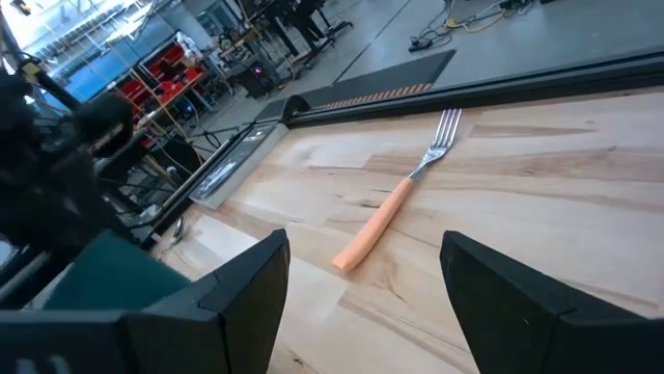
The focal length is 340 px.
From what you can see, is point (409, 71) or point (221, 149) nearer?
point (221, 149)

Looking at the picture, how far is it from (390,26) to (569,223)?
4.650 meters

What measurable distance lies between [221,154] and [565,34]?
221.6 cm

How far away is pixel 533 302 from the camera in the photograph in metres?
0.064

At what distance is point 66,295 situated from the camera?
0.208 m

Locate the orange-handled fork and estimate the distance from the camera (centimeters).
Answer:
(399,197), 31.6 centimeters

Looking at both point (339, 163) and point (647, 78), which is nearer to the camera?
point (647, 78)

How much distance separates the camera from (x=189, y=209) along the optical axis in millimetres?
691

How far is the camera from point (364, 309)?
0.261 metres

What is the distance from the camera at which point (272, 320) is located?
0.295 feet

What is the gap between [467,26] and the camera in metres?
2.937

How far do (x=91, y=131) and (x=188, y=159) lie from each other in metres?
2.285

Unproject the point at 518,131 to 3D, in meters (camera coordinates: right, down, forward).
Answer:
(0.161, -0.053, 0.299)

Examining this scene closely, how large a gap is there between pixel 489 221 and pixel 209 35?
203.55 inches

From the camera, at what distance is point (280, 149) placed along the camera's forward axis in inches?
24.45

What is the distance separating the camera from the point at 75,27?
401.9 cm

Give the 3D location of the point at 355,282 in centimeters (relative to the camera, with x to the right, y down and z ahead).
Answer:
(1.5, 7.7, 28.5)

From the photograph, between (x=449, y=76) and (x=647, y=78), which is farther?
(x=449, y=76)
